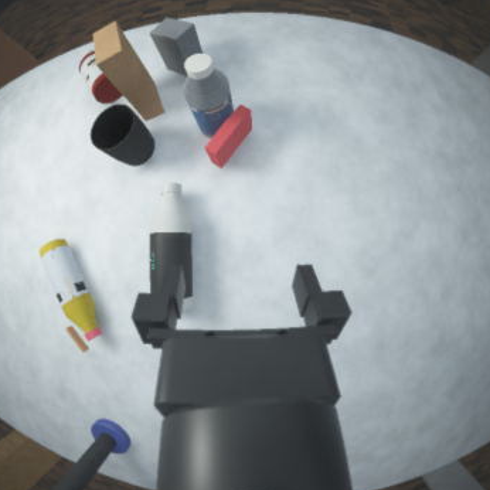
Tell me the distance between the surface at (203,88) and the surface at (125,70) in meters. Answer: 0.114
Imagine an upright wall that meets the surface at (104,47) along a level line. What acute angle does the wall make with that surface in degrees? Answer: 90
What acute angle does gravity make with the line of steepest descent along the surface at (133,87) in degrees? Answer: 0
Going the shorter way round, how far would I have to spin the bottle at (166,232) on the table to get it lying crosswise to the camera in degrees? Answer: 90
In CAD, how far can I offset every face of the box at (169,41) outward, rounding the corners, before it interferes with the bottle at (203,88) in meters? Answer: 0.085
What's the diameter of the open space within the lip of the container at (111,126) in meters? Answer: 0.071
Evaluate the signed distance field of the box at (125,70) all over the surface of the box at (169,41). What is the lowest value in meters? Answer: 0.036
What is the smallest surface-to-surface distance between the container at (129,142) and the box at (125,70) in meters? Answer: 0.016
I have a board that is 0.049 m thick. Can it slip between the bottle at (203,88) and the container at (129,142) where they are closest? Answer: Yes.
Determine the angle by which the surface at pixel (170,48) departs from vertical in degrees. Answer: 0
